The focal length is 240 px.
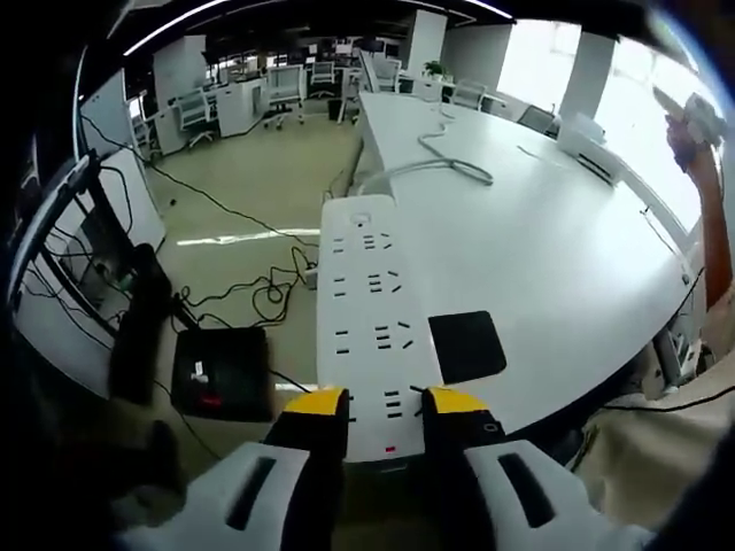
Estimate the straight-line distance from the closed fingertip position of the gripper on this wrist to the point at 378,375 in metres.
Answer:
0.006

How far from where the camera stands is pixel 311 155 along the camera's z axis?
1.947 meters

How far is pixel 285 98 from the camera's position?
223.7 centimetres

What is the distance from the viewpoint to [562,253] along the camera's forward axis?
9.86 inches

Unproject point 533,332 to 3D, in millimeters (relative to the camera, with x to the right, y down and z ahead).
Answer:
(129, 46, 172)

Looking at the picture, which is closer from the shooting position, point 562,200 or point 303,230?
point 562,200

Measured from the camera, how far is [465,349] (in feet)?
0.510

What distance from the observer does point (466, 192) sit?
0.299m

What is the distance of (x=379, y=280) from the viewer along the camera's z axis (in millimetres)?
171

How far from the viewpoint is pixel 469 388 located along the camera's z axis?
14.0 centimetres

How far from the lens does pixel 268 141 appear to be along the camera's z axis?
2.198 m

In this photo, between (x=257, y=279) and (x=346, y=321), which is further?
(x=257, y=279)

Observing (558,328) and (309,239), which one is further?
(309,239)

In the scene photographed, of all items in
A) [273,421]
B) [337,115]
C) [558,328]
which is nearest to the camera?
[558,328]

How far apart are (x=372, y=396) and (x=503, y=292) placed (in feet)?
0.477

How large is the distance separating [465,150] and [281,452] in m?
0.521

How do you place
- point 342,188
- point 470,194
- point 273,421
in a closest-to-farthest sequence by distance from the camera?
point 470,194
point 273,421
point 342,188

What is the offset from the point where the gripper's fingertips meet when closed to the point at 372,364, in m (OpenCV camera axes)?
(-0.002, -0.001, 0.008)

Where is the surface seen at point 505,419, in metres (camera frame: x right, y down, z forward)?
(0.084, 0.095, 0.126)

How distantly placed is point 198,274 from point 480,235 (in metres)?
1.340

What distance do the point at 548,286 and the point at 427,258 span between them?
0.136m

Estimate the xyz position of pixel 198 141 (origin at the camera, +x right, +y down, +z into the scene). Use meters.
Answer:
(-2.750, -2.046, 2.378)

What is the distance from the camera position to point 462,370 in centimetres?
14.6

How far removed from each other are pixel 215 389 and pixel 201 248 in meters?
0.885

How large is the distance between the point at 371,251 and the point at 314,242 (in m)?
1.117

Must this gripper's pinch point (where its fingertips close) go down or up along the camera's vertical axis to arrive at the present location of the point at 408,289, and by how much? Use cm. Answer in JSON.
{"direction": "up", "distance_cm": 4.2}

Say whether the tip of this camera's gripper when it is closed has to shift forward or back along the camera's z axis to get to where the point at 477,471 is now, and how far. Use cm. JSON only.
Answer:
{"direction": "back", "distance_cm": 7.5}
